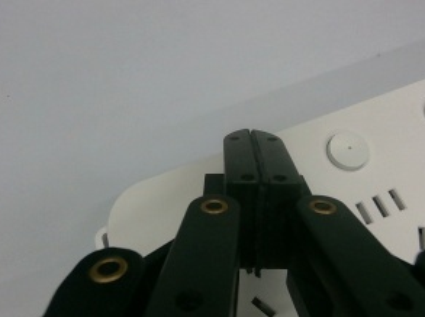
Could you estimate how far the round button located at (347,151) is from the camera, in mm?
113 mm
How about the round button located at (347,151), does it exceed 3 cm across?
no
